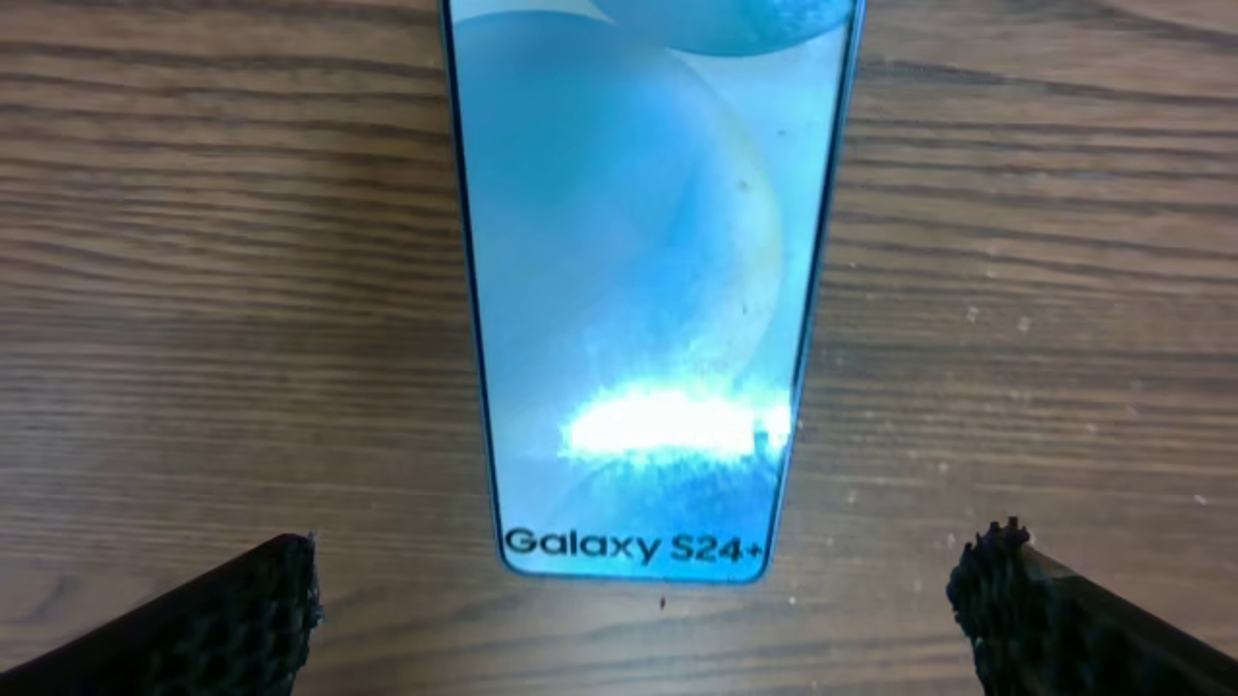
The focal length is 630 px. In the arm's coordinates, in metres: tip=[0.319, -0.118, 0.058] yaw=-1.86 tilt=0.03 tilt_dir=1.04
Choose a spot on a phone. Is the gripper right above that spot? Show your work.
Phone: at (639, 335)
Where the gripper would land: (624, 392)
Gap right in the picture ≈ 0.003 m
Gap up in the picture ≈ 0.015 m
Picture right, in the arm's axes = (cos(yaw), sin(yaw)) = (cos(-1.86), sin(-1.86)) = (-0.285, -0.958)
Picture up, in the arm's axes = (-sin(yaw), cos(yaw)) = (0.958, -0.285)
Move = gap right × picture right + gap up × picture up = 0.003 × (-0.285, -0.958) + 0.015 × (0.958, -0.285) = (0.014, -0.007) m
Goal = tip + move = (0.319, -0.118) + (0.014, -0.007) = (0.333, -0.125) m
Distance to move = √(0.014² + (-0.007)²) = 0.016 m
Lined up (within 0.02 m)? 0.016 < 0.02, so yes
